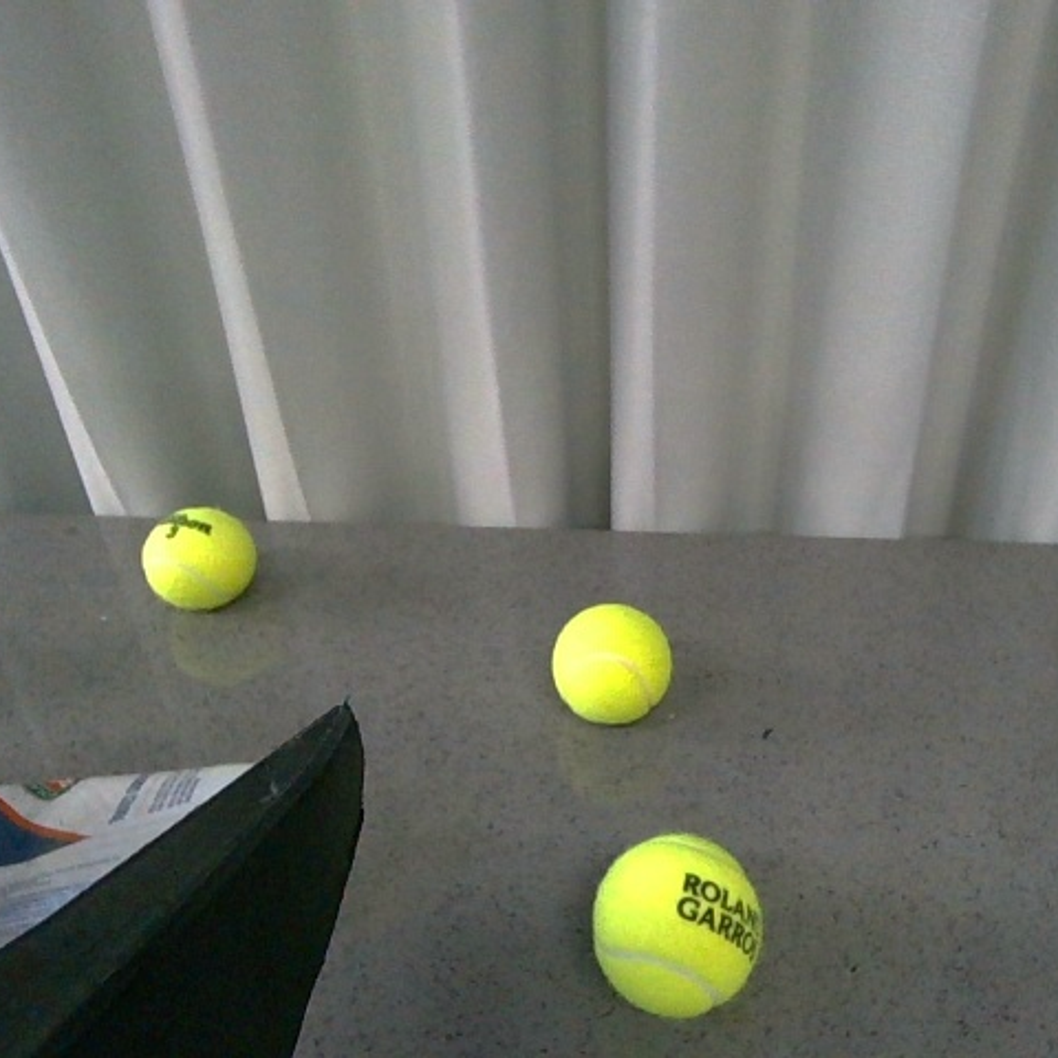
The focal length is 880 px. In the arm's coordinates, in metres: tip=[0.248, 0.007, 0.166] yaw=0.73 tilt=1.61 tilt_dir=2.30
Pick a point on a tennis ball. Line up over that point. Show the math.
Tennis ball: pixel (677, 920)
Spot straight below the gripper: below the picture
Error right in the picture ≈ -0.002 m
Error up in the picture ≈ 0.144 m
Picture right, in the arm's axes = (cos(yaw), sin(yaw)) = (cos(0.73), sin(0.73)) = (0.745, 0.667)
Picture up, in the arm's axes = (-sin(yaw), cos(yaw)) = (-0.667, 0.745)
Move = error right × picture right + error up × picture up = -0.002 × (0.745, 0.667) + 0.144 × (-0.667, 0.745) = (-0.098, 0.106) m
Goal = tip + move = (0.248, 0.007) + (-0.098, 0.106) = (0.150, 0.113) m
Distance to move = √((-0.098)² + 0.106²) = 0.144 m
Lined up before the move (within 0.02 m)? 0.144 ≥ 0.02, so no
